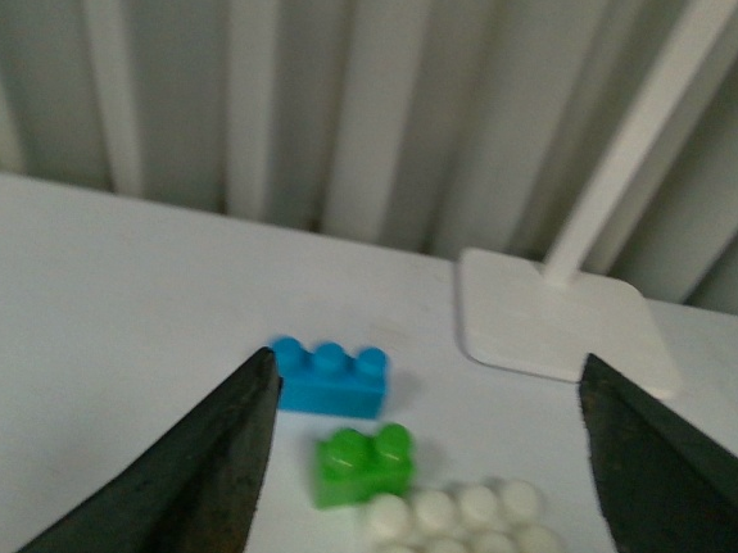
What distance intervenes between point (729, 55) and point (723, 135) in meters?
0.098

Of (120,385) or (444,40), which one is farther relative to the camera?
(444,40)

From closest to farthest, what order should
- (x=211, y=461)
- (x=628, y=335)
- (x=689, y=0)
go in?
(x=211, y=461), (x=689, y=0), (x=628, y=335)

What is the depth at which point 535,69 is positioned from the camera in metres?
0.519

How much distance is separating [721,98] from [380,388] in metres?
0.483

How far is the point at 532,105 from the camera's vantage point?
0.539 metres

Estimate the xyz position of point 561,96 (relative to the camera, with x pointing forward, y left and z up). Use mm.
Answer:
(534, -203, 190)

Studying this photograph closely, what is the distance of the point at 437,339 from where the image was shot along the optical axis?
1.688 ft

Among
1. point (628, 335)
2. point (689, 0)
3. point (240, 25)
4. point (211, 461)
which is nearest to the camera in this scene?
point (211, 461)

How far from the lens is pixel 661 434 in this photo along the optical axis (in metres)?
0.074

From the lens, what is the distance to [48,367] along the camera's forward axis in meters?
0.402

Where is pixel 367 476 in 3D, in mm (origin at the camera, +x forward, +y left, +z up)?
(323, 1, -126)

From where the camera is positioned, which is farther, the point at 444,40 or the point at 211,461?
the point at 444,40

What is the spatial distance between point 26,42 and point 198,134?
18.6 centimetres

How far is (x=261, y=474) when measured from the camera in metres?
0.092

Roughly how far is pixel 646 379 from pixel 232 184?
1.623ft

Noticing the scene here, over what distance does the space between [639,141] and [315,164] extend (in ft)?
1.125

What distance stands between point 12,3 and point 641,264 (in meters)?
0.770

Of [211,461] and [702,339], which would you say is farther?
[702,339]

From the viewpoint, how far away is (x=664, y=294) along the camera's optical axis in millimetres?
658

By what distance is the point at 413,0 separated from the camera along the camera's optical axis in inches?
19.05

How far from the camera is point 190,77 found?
1.782ft

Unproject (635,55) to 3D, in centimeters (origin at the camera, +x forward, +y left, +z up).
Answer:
(50.3, -26.8, 22.1)
